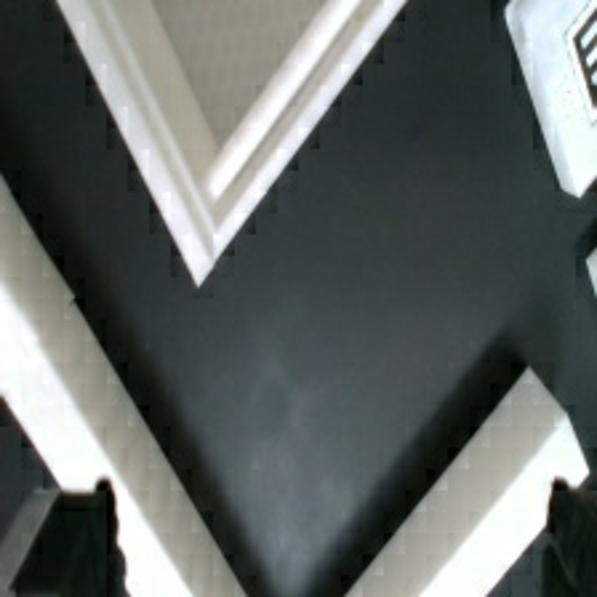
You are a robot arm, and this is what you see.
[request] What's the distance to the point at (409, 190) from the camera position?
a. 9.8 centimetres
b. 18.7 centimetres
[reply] b
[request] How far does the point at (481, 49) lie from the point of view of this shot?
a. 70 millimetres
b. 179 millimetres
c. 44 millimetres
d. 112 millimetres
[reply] b
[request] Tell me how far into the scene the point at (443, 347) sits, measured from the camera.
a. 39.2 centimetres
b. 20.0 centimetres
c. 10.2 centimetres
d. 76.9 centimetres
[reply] b
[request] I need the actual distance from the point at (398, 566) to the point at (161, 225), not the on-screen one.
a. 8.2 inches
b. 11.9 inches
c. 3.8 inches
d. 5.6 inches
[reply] d
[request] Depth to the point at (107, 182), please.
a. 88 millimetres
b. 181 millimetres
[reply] b
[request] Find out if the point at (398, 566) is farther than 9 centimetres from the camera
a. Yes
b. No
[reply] a
